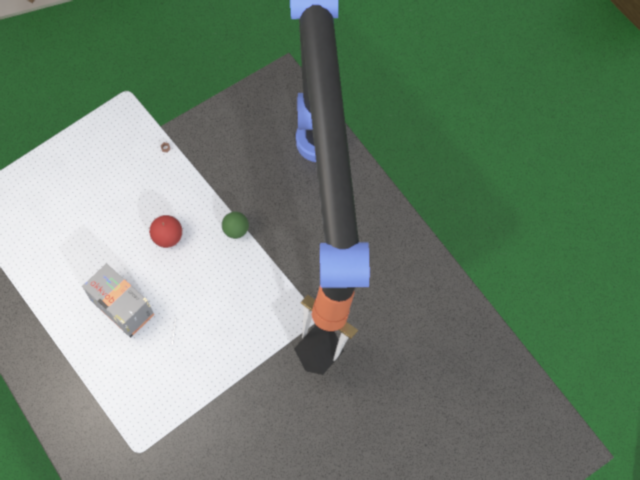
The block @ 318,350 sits one hundred ninety-five centimetres from the camera.
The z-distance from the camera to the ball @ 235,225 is two hundred eleven centimetres.
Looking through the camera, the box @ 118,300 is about two hundred two centimetres away.
